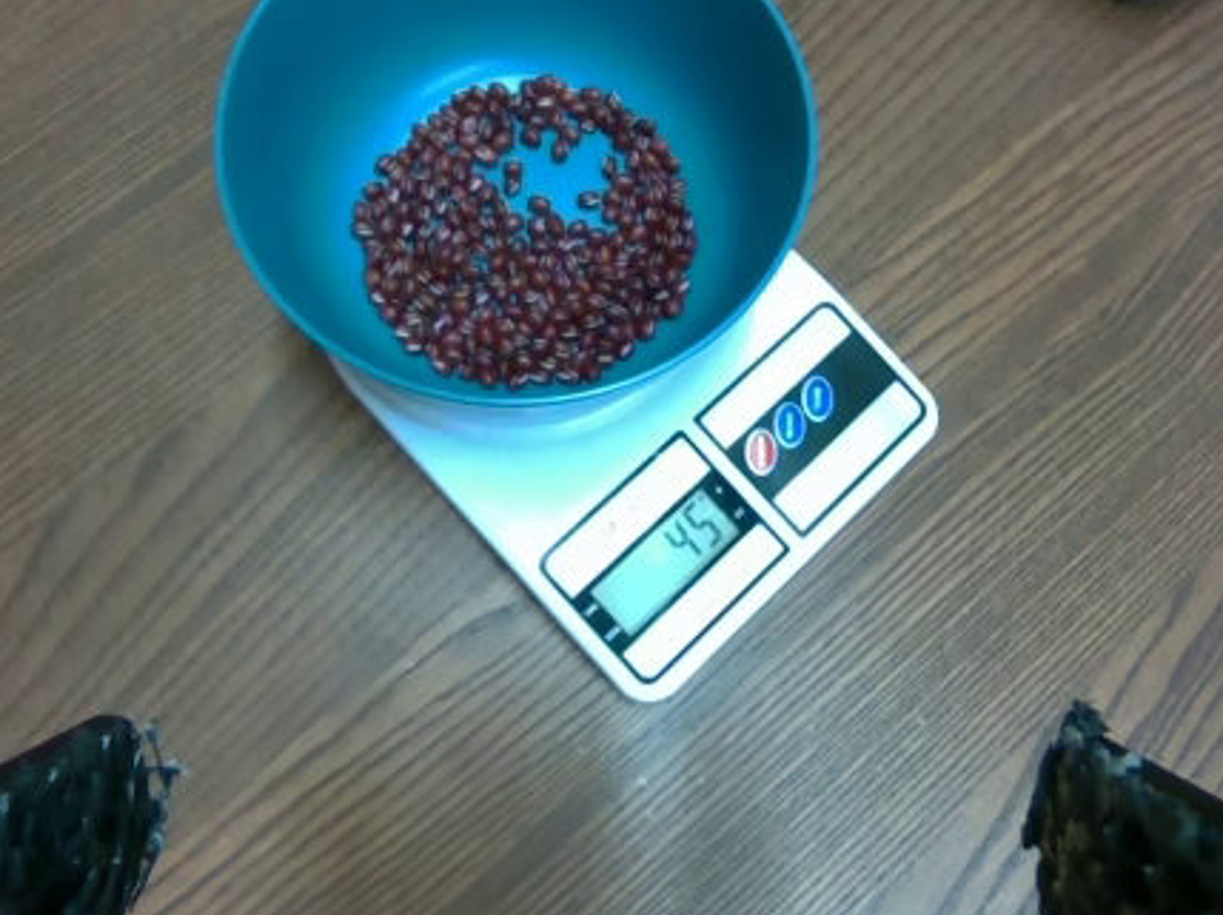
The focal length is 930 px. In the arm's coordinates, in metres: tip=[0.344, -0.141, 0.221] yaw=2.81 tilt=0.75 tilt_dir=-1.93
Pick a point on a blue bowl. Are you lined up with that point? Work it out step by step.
Blue bowl: pixel (320, 101)
Going straight down, the gripper lands at: (582, 738)
Gap right in the image ≈ -0.087 m
Gap up in the image ≈ 0.194 m
Image right, in the arm's axes = (cos(yaw), sin(yaw)) = (cos(2.81), sin(2.81)) = (-0.946, 0.326)
Image up, in the arm's axes = (-sin(yaw), cos(yaw)) = (-0.326, -0.946)
Move = gap right * image right + gap up * image up = -0.087 * (-0.946, 0.326) + 0.194 * (-0.326, -0.946) = (0.019, -0.212) m
New position = tip + move = (0.344, -0.141) + (0.019, -0.212) = (0.363, -0.353) m
Distance to move = sqrt(0.019^2 + (-0.212)^2) = 0.213 m
Lined up (within 0.02 m)? 0.213 >= 0.02, so no
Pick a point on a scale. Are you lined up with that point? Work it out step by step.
Scale: pixel (859, 329)
Going straight down, the gripper lands at: (582, 738)
Gap right in the image ≈ 0.097 m
Gap up in the image ≈ 0.142 m
Image right, in the arm's axes = (cos(yaw), sin(yaw)) = (cos(2.81), sin(2.81)) = (-0.946, 0.326)
Image up, in the arm's axes = (-sin(yaw), cos(yaw)) = (-0.326, -0.946)
Move = gap right * image right + gap up * image up = 0.097 * (-0.946, 0.326) + 0.142 * (-0.326, -0.946) = (-0.138, -0.103) m
New position = tip + move = (0.344, -0.141) + (-0.138, -0.103) = (0.206, -0.244) m
Distance to move = sqrt((-0.138)^2 + (-0.103)^2) = 0.172 m
Lined up (within 0.02 m)? 0.172 >= 0.02, so no
